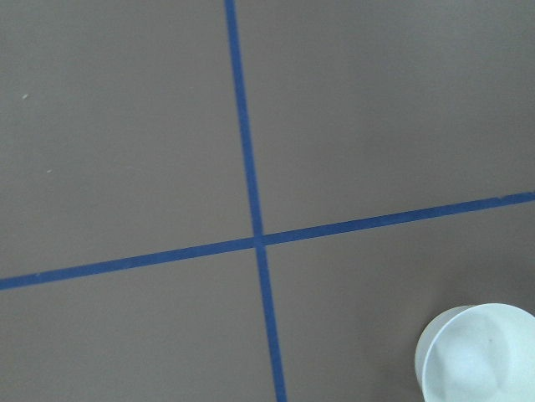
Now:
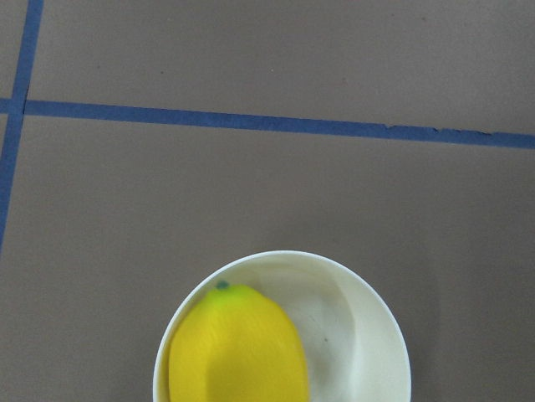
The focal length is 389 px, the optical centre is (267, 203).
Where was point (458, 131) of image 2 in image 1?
out of view
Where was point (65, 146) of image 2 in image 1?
[297, 259]
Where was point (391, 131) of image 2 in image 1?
[502, 201]
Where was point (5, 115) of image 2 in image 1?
[254, 249]
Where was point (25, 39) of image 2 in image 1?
[249, 193]
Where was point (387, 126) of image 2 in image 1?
[499, 198]
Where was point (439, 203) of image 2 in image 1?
out of view
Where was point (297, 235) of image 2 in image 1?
[457, 283]
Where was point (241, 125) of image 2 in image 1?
[405, 219]
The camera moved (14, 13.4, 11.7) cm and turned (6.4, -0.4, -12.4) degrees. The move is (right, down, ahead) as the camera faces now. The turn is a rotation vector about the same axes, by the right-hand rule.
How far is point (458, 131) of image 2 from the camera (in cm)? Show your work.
Match in image 1: out of view, so can't triangulate
Depth ≈ 25.2 cm
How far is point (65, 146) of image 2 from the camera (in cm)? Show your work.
Match in image 1: (297, 259)
Lens distortion: small
Without the rotation = (297, 259) rotated by (-6.4, 0.4, 12.4) degrees = (283, 310)
Parallax in x = 283 - 65 = 218 px
Pixels from centre = 283 - 267 = 16 px
Depth = (focal length * move right - pixels from centre * move ahead) / parallax = (389 * 14 - 16 * 11.7) / 218 = (5446 - 187.2) / 218 = 5258.8 / 218 = 24.1 cm
